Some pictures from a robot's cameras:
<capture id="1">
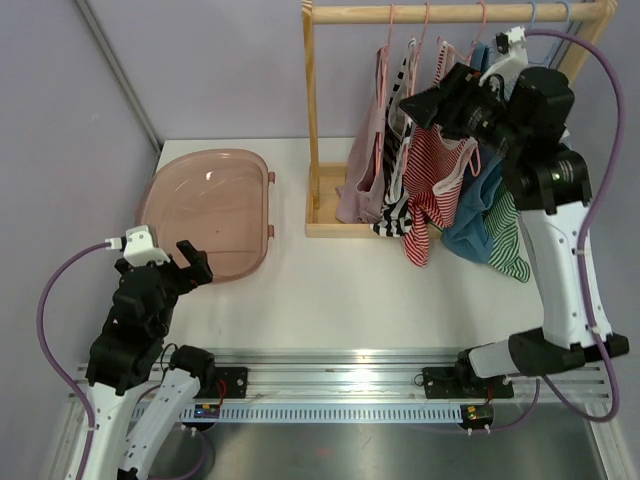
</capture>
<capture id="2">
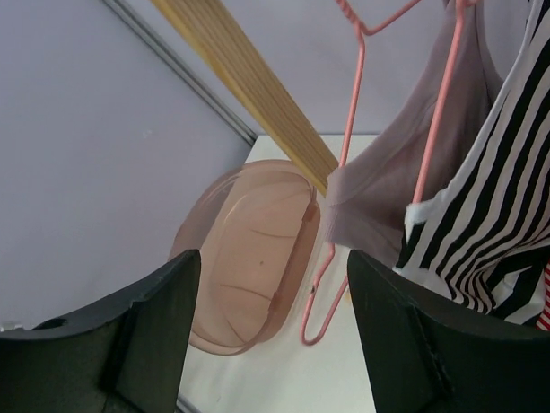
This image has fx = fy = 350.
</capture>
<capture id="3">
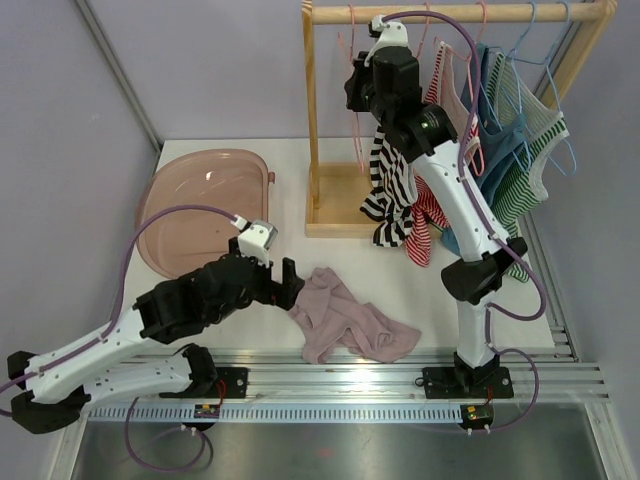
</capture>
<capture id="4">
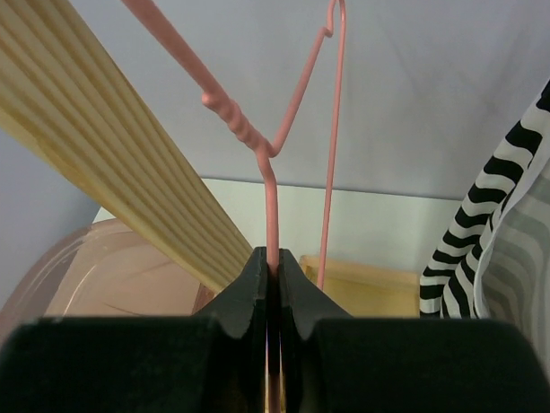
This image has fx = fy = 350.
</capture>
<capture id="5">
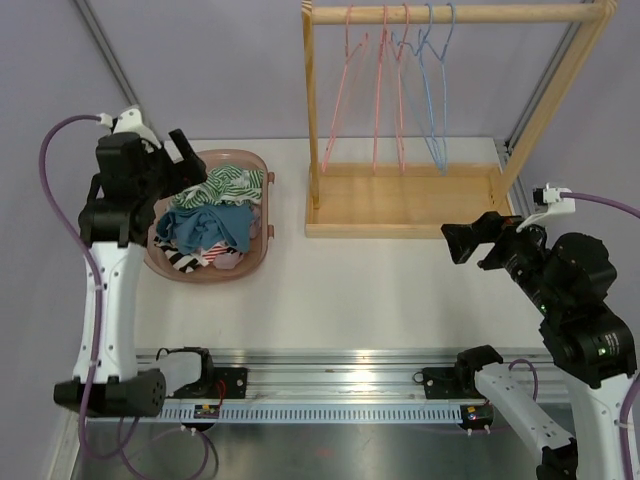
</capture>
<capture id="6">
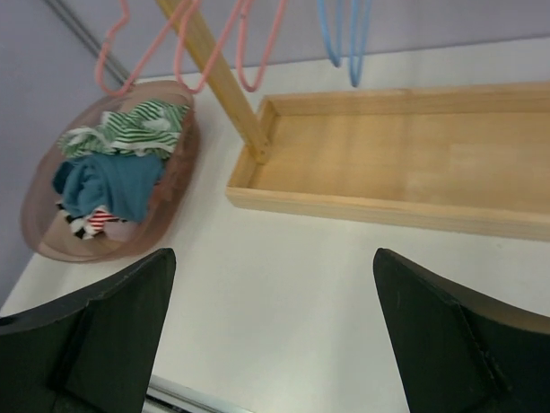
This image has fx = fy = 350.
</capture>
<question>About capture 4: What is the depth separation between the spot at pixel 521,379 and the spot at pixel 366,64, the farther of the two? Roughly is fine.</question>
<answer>37 centimetres</answer>
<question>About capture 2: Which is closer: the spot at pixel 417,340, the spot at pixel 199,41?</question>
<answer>the spot at pixel 417,340</answer>
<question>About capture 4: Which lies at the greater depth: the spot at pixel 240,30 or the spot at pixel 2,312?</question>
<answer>the spot at pixel 2,312</answer>
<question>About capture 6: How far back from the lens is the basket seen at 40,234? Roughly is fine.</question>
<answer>69 centimetres</answer>
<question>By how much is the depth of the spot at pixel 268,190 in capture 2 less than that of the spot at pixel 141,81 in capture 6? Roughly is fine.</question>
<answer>15 centimetres</answer>
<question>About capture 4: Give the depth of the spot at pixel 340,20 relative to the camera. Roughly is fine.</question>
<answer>36 centimetres</answer>
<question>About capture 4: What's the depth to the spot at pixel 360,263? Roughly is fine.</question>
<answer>58 centimetres</answer>
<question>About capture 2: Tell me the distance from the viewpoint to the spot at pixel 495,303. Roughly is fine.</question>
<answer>43 centimetres</answer>
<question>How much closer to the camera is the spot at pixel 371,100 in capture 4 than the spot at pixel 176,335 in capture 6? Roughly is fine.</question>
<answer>13 centimetres</answer>
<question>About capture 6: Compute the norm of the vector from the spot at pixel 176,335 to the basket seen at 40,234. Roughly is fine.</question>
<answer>35 centimetres</answer>
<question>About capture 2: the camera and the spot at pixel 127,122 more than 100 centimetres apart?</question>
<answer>no</answer>
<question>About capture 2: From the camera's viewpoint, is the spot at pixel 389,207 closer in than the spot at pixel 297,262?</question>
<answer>yes</answer>
